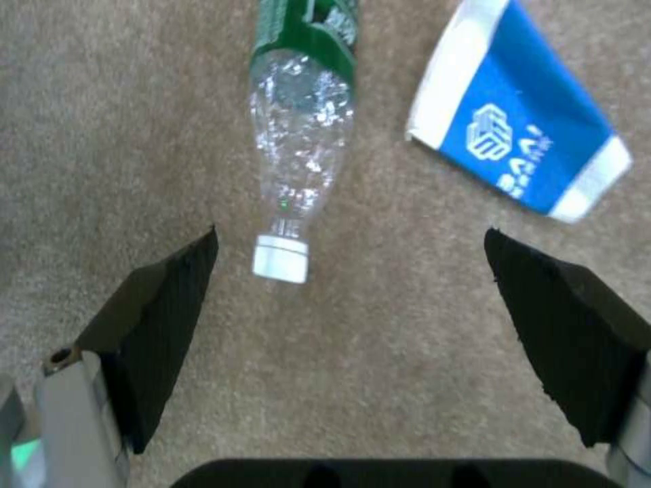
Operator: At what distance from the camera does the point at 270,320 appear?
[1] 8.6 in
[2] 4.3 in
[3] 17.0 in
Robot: 1
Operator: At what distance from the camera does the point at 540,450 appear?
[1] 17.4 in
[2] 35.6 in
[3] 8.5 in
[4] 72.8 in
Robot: 3
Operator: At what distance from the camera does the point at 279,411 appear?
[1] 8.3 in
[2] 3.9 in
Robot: 1
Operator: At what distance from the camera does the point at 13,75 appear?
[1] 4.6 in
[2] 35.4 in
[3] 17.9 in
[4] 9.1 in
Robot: 4
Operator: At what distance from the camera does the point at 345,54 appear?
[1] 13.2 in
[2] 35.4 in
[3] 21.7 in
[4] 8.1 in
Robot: 4
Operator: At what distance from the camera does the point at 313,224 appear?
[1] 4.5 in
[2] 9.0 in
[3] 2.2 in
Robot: 2
